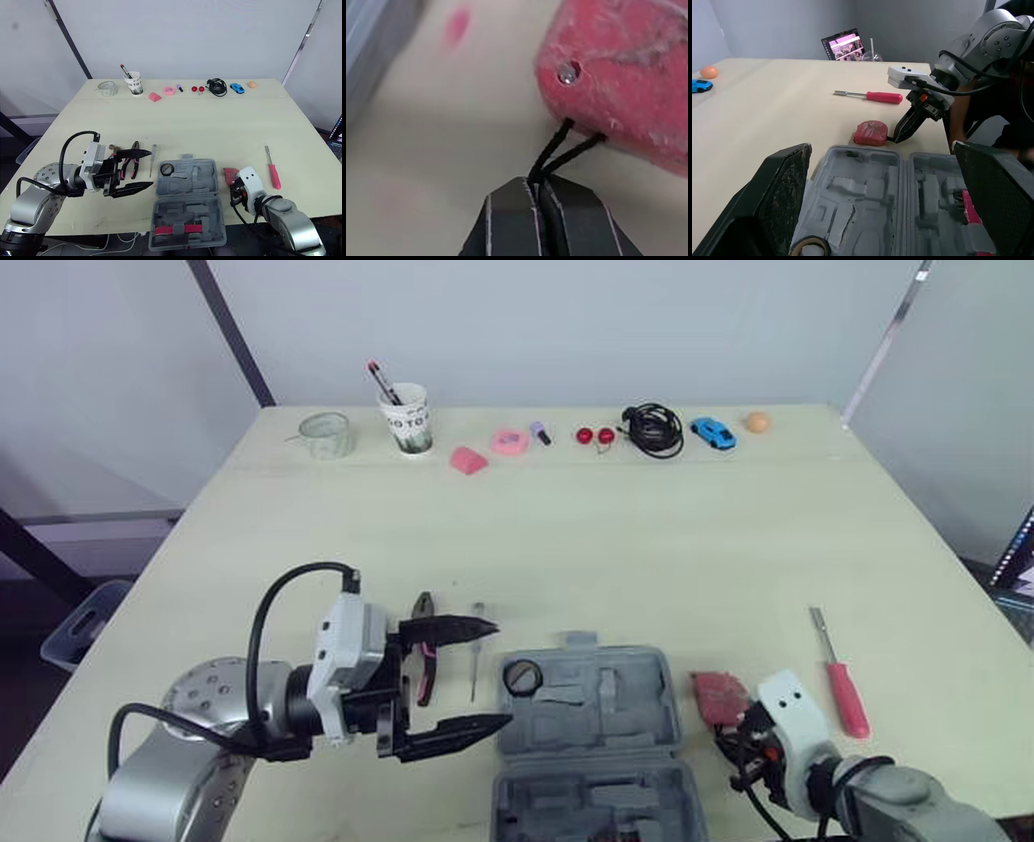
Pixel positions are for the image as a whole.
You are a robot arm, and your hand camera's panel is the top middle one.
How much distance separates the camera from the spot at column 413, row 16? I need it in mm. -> 116 millimeters
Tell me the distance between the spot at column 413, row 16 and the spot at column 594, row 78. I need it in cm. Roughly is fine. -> 5 centimeters
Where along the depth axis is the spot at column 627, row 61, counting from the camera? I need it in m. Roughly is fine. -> 0.09 meters
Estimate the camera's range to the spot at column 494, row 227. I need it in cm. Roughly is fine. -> 7 centimeters
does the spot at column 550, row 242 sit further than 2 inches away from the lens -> yes
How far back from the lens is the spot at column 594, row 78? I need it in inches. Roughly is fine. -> 4 inches
